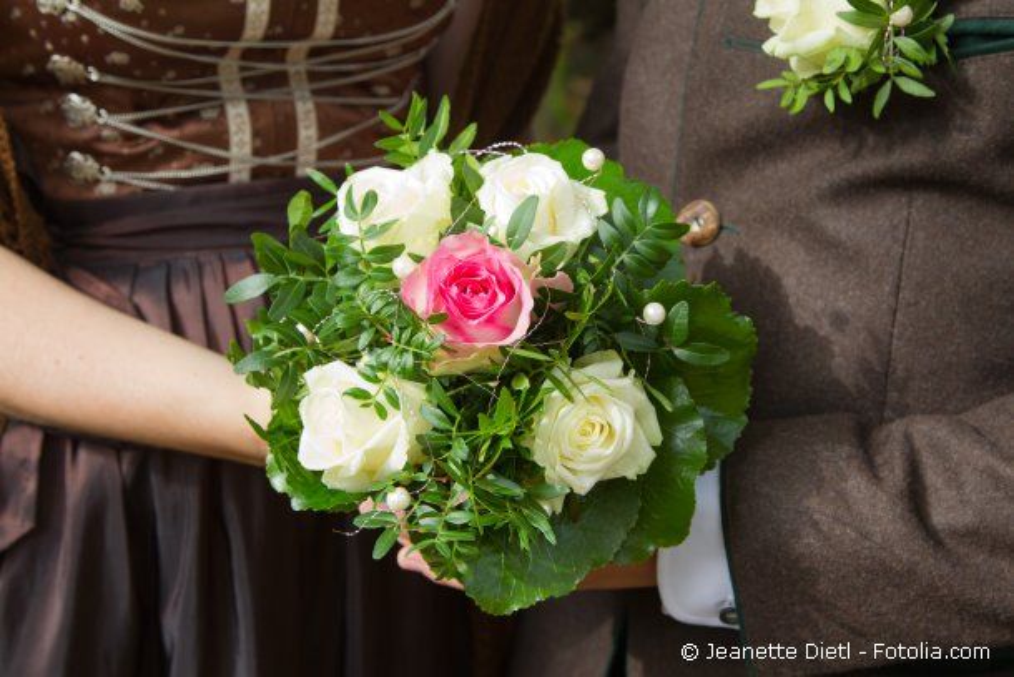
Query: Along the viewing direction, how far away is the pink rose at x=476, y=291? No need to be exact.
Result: 70 cm
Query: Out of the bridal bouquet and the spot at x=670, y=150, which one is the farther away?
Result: the spot at x=670, y=150
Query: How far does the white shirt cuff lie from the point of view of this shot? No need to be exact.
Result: 90 cm
